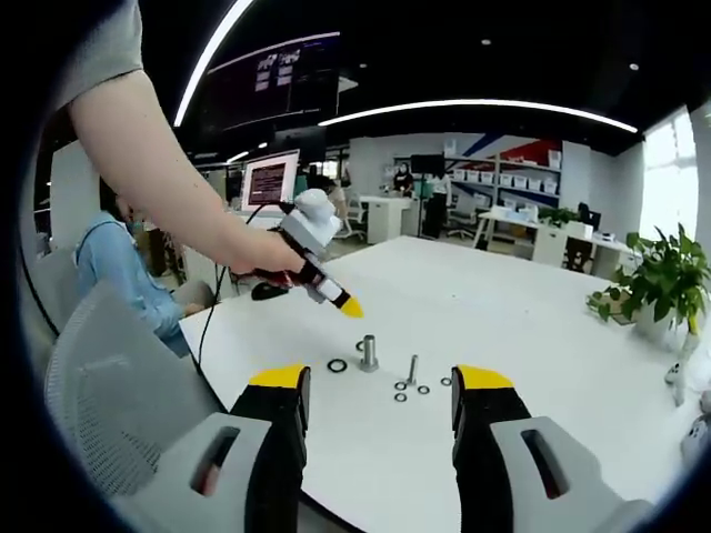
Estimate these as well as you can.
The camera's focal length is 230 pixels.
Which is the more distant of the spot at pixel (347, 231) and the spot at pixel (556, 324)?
the spot at pixel (347, 231)
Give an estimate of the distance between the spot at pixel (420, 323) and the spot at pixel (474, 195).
17.2 feet
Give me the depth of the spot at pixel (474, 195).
16.2 feet
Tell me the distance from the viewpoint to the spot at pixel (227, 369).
1.1 feet
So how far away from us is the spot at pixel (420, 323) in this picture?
1.7 feet
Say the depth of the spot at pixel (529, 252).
11.0 feet
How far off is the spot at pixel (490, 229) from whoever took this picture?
13.9 feet
